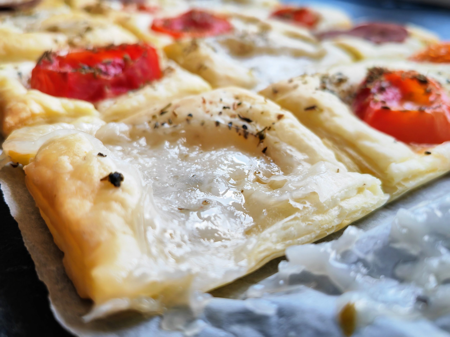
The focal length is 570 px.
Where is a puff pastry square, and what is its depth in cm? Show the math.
Location: (185, 195)
Endpoints: (39, 206), (376, 179)
Span in the image = sqrt((376 - 39)^2 + (206 - 179)^2) = 338 px
True span ≈ 8.6 cm
Depth = focal length * true span / span in the image = 570 * 8.6 / 338 = 14.5 cm
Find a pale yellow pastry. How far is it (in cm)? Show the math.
Location: (249, 52)
Endpoints: (169, 57), (322, 48)
Span in the image = sqrt((322 - 169)^2 + (57 - 48)^2) = 153 px
True span ≈ 6.6 cm
Depth = focal length * true span / span in the image = 570 * 6.6 / 153 = 24.6 cm
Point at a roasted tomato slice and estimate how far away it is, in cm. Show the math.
Location: (96, 72)
Endpoints: (30, 80), (158, 64)
Span in the image = sqrt((158 - 30)^2 + (80 - 64)^2) = 129 px
True span ≈ 4.3 cm
Depth = focal length * true span / span in the image = 570 * 4.3 / 129 = 19.0 cm
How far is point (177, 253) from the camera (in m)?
0.13
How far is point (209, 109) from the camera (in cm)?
17.1
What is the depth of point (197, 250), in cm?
13.6
